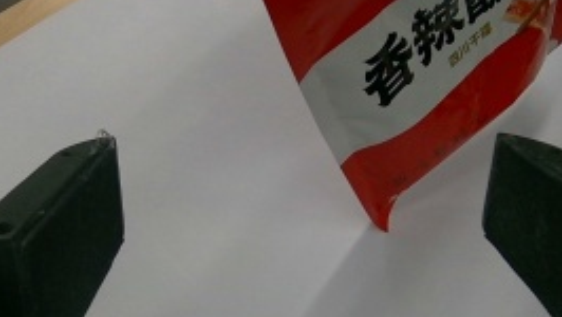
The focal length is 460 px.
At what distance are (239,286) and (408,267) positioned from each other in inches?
3.39

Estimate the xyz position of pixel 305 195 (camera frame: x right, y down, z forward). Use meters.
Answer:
(0.013, 0.021, 0.267)

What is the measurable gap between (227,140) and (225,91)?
4.4 cm

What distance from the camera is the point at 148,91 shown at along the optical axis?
328 mm

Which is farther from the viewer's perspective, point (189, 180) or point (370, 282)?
point (189, 180)

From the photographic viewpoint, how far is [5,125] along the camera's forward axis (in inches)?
12.54

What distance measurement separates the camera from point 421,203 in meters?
0.258

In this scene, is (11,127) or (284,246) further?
(11,127)

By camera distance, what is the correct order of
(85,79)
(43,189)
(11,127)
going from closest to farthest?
(43,189) < (11,127) < (85,79)

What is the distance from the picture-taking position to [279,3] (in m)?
0.140

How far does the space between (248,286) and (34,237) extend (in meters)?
0.182

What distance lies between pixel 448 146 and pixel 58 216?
0.204m

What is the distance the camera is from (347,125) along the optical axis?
187mm

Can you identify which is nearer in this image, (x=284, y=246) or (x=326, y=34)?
(x=326, y=34)

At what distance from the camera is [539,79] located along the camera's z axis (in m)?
0.303

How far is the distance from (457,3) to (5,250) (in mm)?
185

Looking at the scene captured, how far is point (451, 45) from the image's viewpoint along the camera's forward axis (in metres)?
0.199

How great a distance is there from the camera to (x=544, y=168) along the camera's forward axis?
8.6 cm

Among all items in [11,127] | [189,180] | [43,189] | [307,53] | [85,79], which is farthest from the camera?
[85,79]

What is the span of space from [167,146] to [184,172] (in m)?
0.025

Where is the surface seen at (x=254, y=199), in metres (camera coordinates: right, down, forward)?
(-0.016, 0.024, 0.268)

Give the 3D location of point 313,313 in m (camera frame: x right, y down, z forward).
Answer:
(0.015, 0.075, 0.228)

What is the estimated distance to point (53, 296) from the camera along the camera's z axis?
0.232 ft
